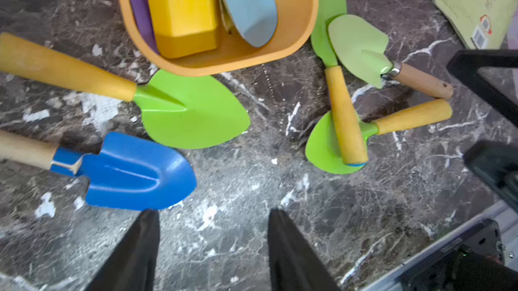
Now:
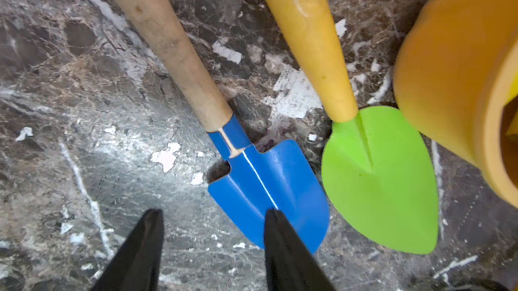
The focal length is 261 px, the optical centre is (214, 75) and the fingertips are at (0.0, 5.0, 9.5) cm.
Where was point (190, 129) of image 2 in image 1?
[49, 177]
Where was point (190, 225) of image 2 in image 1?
[99, 235]
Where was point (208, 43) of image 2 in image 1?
[19, 119]
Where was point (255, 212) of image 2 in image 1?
[133, 192]
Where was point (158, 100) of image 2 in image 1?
[12, 177]
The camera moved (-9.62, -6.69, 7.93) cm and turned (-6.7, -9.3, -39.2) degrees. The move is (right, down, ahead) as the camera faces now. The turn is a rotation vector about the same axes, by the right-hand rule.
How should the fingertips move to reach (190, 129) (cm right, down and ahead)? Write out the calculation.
Same point in image 1: (49, 177)
Lens distortion: small
Corrected for the turn = (49, 177) rotated by (6.7, 9.3, 39.2) degrees = (88, 38)
Shift in x = 88 - 190 = -102 px
Pixels from centre = 88 - 214 = -126 px
Depth = (focal length * move right - pixels from centre * move ahead) / shift = (261 * (-9.62) - (-126) * 7.93) / (-102) = (-2510.82 - (-999.18)) / (-102) = -1511.64 / (-102) = 14.8 cm
Right of the camera ~ -1.3 cm
Down from the camera ~ 2.9 cm
Offset = (right, down, depth) - fingertips = (-1.3, 2.9, 14.8) - (0.0, 5.0, 9.5) = (-1.3, -2.1, 5.3) cm
Between the fingers? no
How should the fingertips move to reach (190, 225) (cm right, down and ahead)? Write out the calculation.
Same point in image 1: (99, 235)
Lens distortion: small
Corrected for the turn = (99, 235) rotated by (6.7, 9.3, 39.2) degrees = (92, 107)
Shift in y = 107 - 225 = -118 px
Pixels from centre = 107 - 75 = 32 px
Depth = (focal length * move down - pixels from centre * move ahead) / shift = (261 * (-6.69) - 32 * 7.93) / (-118) = (-1746.09 - 253.76) / (-118) = -1999.85 / (-118) = 16.9 cm
Right of the camera ~ -1.5 cm
Down from the camera ~ 9.1 cm
Offset = (right, down, depth) - fingertips = (-1.5, 9.1, 16.9) - (0.0, 5.0, 9.5) = (-1.5, 4.1, 7.4) cm
Between the fingers? no
